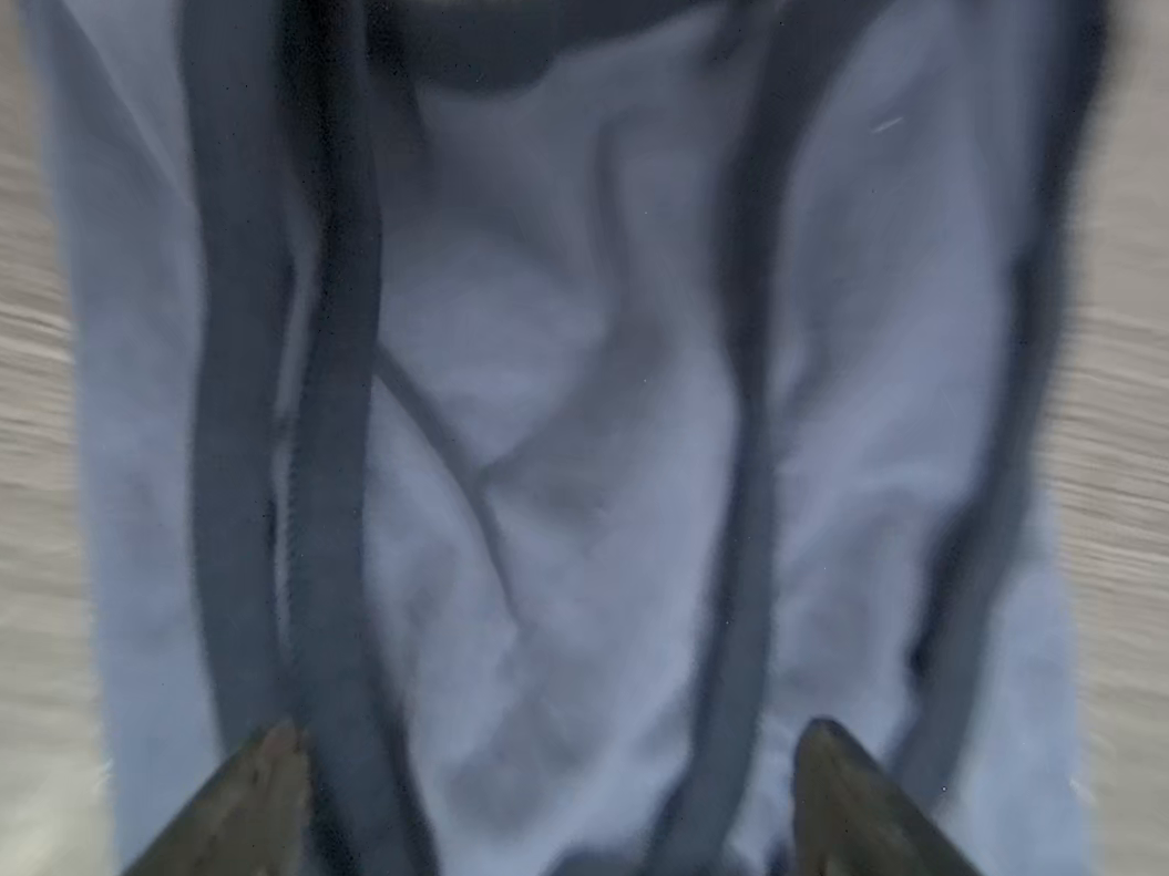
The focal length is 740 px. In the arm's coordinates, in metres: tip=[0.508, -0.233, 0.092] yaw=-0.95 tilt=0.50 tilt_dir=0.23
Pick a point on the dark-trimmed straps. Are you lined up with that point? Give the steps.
Dark-trimmed straps: at (278, 356)
Going straight down, the gripper lands at: (461, 612)
Error right in the image ≈ -0.036 m
Error up in the image ≈ 0.051 m
Image right, in the arm's axes = (cos(yaw), sin(yaw)) = (cos(-0.95), sin(-0.95)) = (0.582, -0.813)
Image up, in the arm's axes = (-sin(yaw), cos(yaw)) = (0.813, 0.582)
Move = error right * image right + error up * image up = -0.036 * (0.582, -0.813) + 0.051 * (0.813, 0.582) = (0.021, 0.059) m
Goal = tip + move = (0.508, -0.233) + (0.021, 0.059) = (0.529, -0.174) m
Length of the move = sqrt(0.021^2 + 0.059^2) = 0.063 m
Lined up (within 0.02 m)? 0.063 >= 0.02, so no
